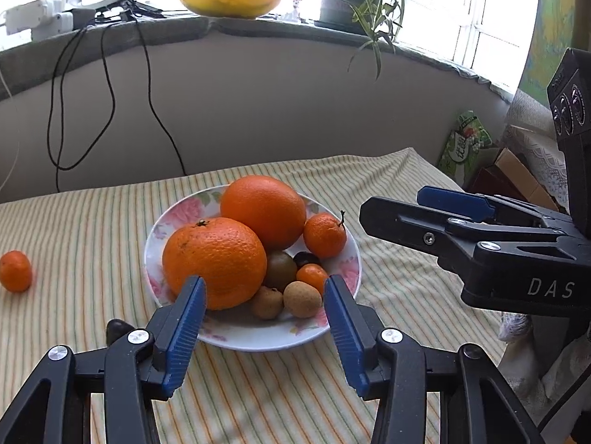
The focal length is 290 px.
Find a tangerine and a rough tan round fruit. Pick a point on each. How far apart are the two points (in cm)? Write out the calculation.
Tangerine: at (220, 250), depth ≈ 17.2 cm
Rough tan round fruit: at (302, 300), depth ≈ 18.3 cm
Offset across the image ≈ 6.4 cm
Depth offset = 18.3 − 17.2 = 1.1 cm
Distance = √(offset across the image² + depth offset²) = √(6.4² + 1.1²) = 6.5 cm
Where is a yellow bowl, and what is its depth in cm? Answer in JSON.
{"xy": [236, 2], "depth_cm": 35.9}
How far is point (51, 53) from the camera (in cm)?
29.2
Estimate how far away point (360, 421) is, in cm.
14.4
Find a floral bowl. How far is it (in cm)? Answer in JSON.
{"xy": [233, 329], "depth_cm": 17.9}
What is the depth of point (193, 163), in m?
0.51
